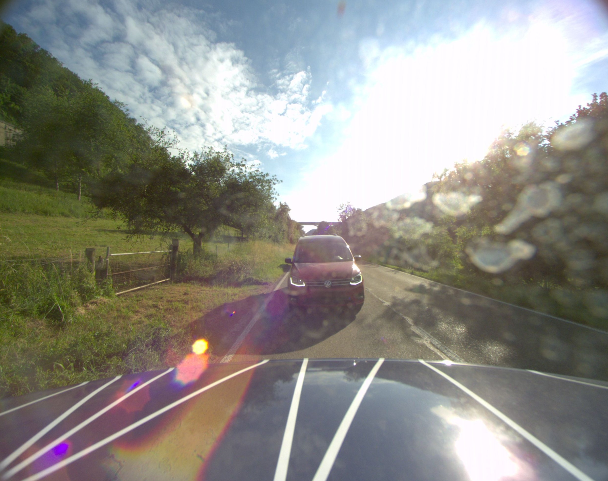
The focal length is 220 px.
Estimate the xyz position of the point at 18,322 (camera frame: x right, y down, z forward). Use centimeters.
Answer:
(-436, 125, 344)

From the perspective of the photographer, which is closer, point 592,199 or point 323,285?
point 323,285

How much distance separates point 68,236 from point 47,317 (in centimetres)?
1745

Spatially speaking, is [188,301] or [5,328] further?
[188,301]

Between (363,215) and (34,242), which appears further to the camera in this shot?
(363,215)

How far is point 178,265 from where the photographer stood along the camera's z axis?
8842 mm

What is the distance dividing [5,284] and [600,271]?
51.1 ft

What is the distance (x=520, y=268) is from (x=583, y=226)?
368 centimetres

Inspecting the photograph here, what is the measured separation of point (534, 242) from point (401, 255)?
41.9ft

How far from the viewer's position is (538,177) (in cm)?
764

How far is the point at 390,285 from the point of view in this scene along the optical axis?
8.40m

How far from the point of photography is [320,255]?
25.2 feet

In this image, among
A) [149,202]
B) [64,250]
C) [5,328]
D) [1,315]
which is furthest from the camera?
[64,250]

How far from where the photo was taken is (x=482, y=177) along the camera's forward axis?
12.9 metres

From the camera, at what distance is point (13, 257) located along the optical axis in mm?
9939

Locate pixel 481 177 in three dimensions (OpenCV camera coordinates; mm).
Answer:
(9836, -3455, 12444)

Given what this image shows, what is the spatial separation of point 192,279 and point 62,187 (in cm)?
6163

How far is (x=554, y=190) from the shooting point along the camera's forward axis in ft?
21.7

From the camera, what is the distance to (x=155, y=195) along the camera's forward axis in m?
10.6

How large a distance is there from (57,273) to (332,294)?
5.61 metres

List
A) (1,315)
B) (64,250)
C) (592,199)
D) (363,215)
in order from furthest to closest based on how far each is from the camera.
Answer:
1. (363,215)
2. (64,250)
3. (592,199)
4. (1,315)

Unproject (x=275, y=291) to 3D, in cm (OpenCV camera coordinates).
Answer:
(-104, 185, 797)

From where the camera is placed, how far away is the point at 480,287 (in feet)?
23.5
